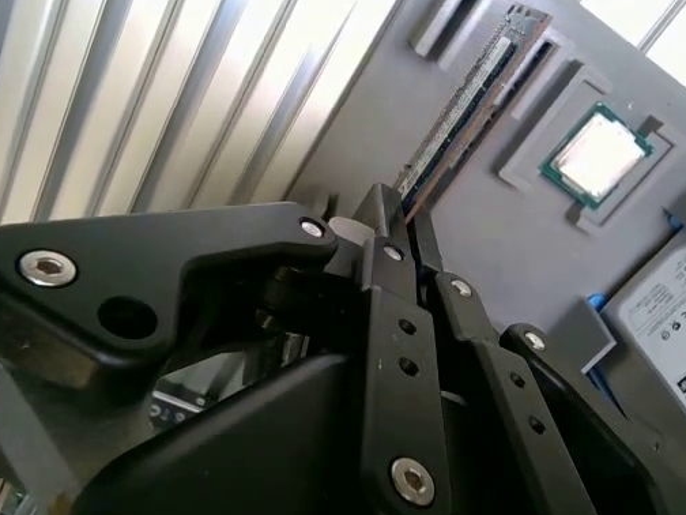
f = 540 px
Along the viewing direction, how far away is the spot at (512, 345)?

0.115 m

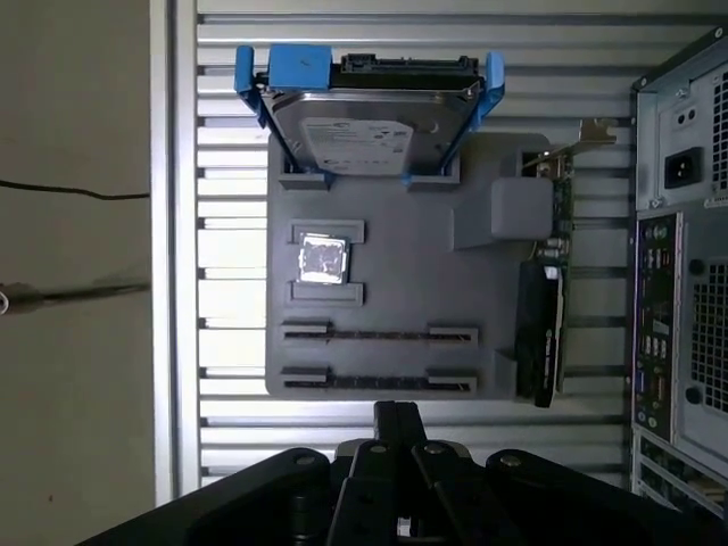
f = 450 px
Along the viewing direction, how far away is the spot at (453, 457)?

0.109 m

